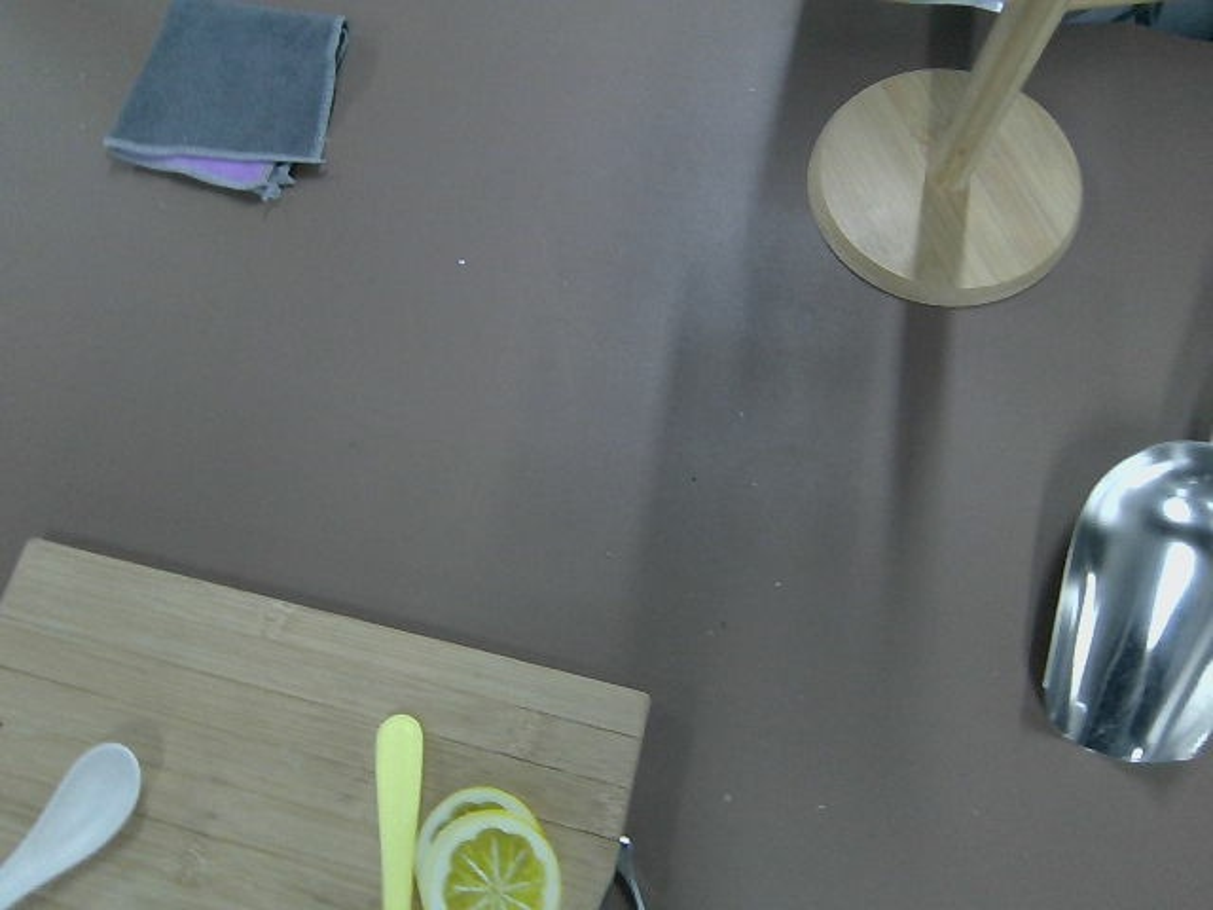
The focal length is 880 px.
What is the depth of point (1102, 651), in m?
0.396
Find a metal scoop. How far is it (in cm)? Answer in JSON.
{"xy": [1130, 653], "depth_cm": 39.5}
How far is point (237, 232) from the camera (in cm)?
51.8
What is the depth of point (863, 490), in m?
0.448
